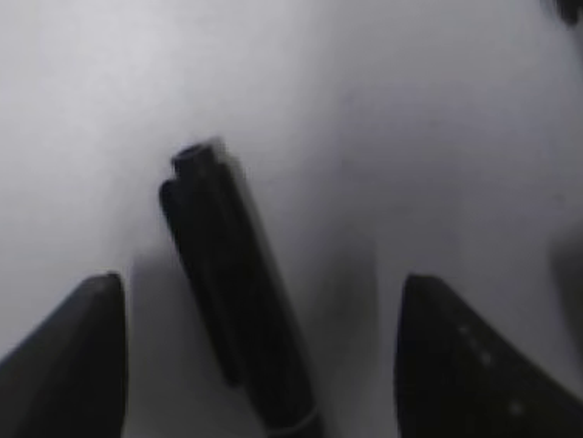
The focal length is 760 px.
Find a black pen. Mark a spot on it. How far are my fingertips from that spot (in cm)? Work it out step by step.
Where the fingertips would meet: pixel (257, 327), depth: about 12.0 cm
Black pen: pixel (238, 310), depth: about 12.8 cm
Ahead = object depth - fingertip depth = 12.8 - 12.0 = 0.8 cm
Right of the fingertips: about -0.3 cm
Down from the fingertips: about -0.1 cm
Total distance = sqrt(ahead^2 + right^2 + down^2) = sqrt(0.8^2 + (-0.3)^2 + (-0.1)^2) = 0.9 cm
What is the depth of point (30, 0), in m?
0.128
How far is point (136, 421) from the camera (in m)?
0.141
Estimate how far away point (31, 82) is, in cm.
13.0
